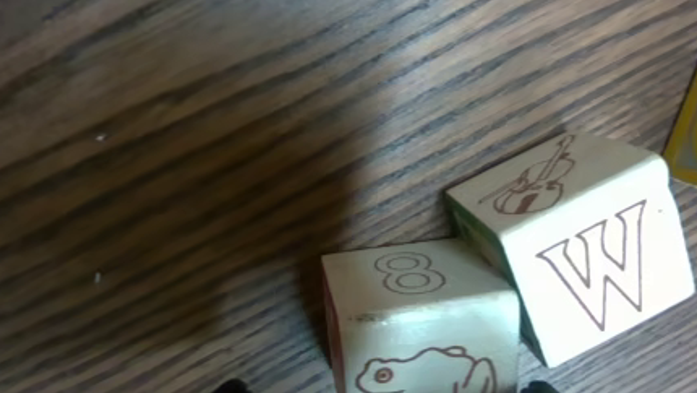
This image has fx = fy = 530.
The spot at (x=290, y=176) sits 10 centimetres from the camera.
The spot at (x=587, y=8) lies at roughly 10 centimetres from the camera.
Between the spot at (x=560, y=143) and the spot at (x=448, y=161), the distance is 2 centimetres.
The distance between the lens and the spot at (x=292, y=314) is 11 centimetres.
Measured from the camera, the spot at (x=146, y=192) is 10 centimetres away.
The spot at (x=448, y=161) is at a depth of 11 centimetres.
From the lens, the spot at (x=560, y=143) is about 10 centimetres away.
